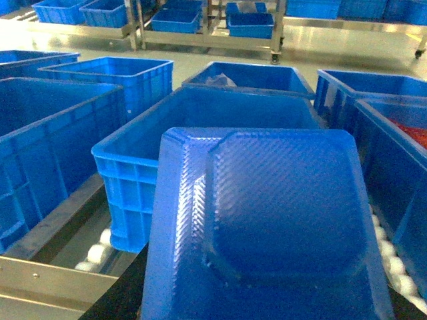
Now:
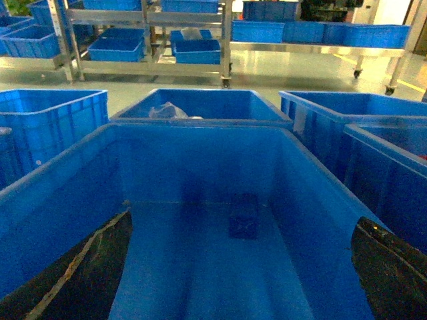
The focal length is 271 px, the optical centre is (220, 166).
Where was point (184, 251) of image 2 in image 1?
hidden
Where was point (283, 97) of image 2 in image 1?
[320, 75]
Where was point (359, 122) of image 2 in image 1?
[367, 98]
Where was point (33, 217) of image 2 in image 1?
[149, 132]
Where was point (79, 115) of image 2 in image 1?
[154, 80]
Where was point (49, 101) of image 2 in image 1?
[128, 67]
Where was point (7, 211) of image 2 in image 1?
[142, 125]
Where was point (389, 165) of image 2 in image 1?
[374, 128]
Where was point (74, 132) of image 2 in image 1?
[151, 92]
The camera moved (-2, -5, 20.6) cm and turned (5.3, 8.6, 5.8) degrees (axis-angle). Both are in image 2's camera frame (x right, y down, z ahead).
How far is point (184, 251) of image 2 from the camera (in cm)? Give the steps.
Match in image 1: hidden, so can't triangulate
Depth by eye ~ 40.9 cm
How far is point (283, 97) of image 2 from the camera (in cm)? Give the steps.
Match in image 1: (320, 75)
Lens distortion: small
With the camera's turn undone = (320, 75) rotated by (-5.3, -8.6, -5.8) degrees = (266, 98)
Shift in x = 266 - 283 = -17 px
Pixels from centre = 266 - 220 = 46 px
Depth = (focal length * move right - pixels from centre * move ahead) / shift = (271 * (-2) - 46 * 20.6) / (-17) = (-542 - 947.6) / (-17) = -1489.6 / (-17) = 87.6 cm
